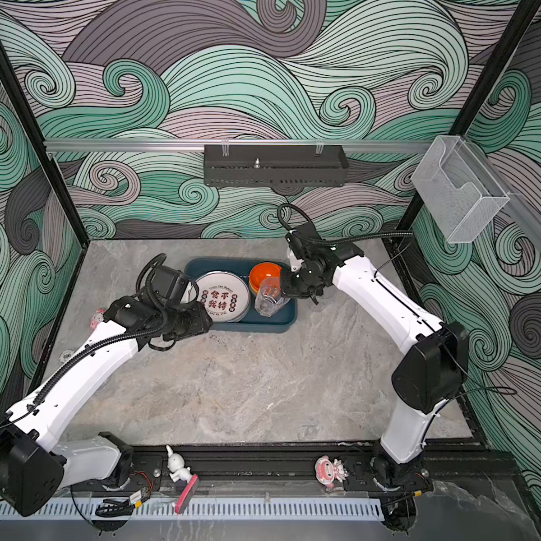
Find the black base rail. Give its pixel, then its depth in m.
(215, 471), 0.760 m
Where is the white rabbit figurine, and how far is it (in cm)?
(178, 471), 72.2 cm
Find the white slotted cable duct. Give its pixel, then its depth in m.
(67, 509), 0.707 m
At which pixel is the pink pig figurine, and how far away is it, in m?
(328, 470), 0.722 m
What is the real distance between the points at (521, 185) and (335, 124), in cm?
47.4
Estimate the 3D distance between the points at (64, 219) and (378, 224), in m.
1.160
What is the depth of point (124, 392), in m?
0.876
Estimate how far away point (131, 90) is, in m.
0.887
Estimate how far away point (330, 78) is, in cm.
85.7
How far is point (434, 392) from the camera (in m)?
0.484
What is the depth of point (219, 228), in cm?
125.0
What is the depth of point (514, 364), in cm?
78.1
